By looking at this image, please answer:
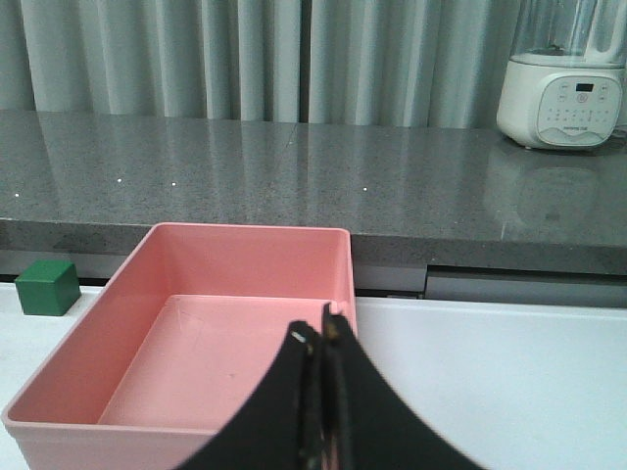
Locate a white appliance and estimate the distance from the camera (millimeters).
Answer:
(567, 82), 902 millimeters

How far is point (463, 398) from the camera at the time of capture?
1.586 ft

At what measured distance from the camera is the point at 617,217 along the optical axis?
68.1 cm

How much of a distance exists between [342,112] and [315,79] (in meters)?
0.108

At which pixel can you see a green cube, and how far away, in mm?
[48,286], 570 mm

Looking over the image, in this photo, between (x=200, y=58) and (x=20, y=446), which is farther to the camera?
(x=200, y=58)

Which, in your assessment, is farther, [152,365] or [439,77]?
[439,77]

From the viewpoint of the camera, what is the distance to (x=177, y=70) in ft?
3.865

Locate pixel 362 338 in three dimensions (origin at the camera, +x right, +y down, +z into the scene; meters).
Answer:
(0.061, 0.134, 0.564)

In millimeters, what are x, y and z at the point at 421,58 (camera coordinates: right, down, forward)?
(258, -383, 1122)

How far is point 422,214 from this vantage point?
669 mm

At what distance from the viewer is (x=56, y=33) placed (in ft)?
3.820

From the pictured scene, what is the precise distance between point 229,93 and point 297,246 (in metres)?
0.738

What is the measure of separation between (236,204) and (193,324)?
0.190m

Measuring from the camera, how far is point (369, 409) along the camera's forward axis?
2.96 inches

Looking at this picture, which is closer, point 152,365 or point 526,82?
point 152,365

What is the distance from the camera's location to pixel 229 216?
64.6 centimetres

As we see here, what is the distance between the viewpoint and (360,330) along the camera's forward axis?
22.73 inches

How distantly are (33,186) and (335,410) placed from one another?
0.767 m
